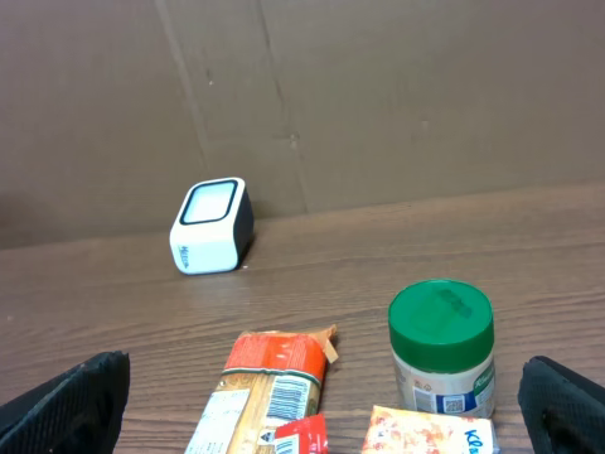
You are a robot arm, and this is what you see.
**Would the spot at pixel (501, 88) be more than 87cm from the camera in this shot? Answer yes or no.**
No

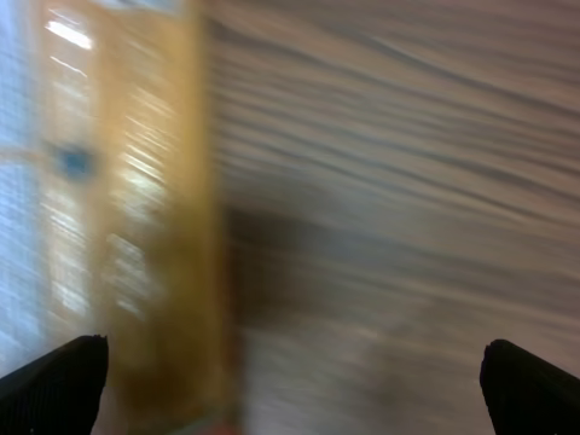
**Would the spot at pixel (68, 280) be more than 10cm from the camera in this shot? Answer yes or no.**
Yes

